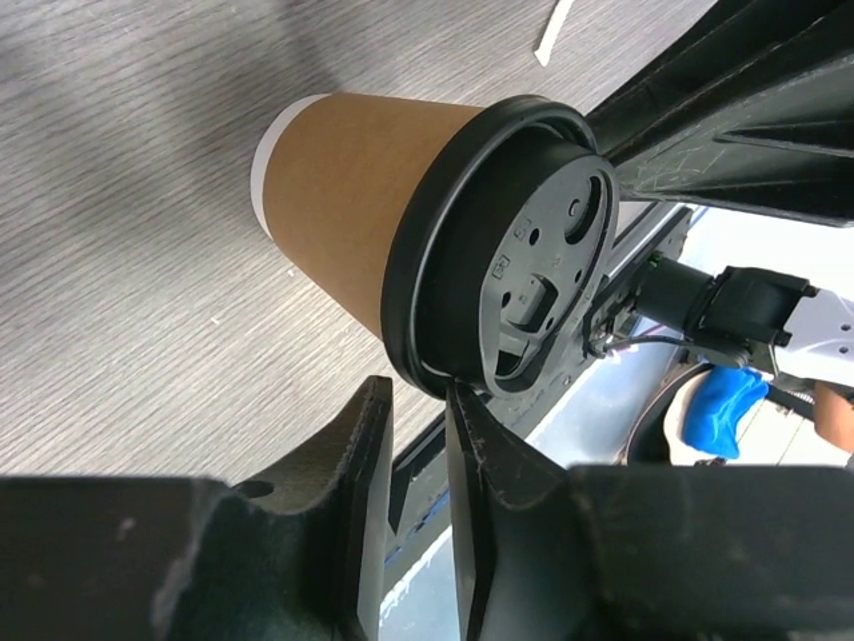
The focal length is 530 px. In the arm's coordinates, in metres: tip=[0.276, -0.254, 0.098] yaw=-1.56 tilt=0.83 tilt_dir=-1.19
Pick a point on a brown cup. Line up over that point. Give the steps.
Brown cup: at (342, 160)
Spot straight below the gripper: (254, 278)
Error right in the image ≈ 0.009 m
Error up in the image ≈ 0.054 m
Image right, in the arm's axes = (cos(yaw), sin(yaw)) = (cos(-1.56), sin(-1.56)) = (0.011, -1.000)
Image up, in the arm's axes = (-sin(yaw), cos(yaw)) = (1.000, 0.011)
Move = error right * image right + error up * image up = 0.009 * (0.011, -1.000) + 0.054 * (1.000, 0.011) = (0.054, -0.008) m
New position = tip + move = (0.276, -0.254) + (0.054, -0.008) = (0.330, -0.262) m
Length of the move = sqrt(0.054^2 + (-0.008)^2) = 0.055 m
Lined up already (within 0.02 m)? 0.055 >= 0.02, so no
